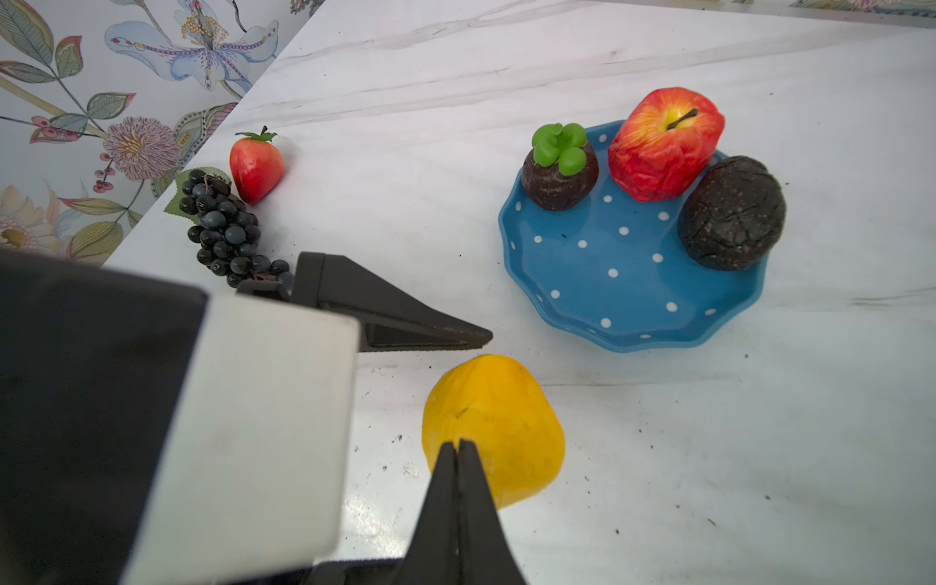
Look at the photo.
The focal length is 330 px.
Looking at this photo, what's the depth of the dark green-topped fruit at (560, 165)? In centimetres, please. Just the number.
25.2
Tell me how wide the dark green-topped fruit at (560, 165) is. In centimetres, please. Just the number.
5.8
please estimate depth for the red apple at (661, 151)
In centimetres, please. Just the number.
22.9
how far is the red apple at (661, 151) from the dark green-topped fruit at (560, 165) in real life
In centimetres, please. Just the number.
6.7
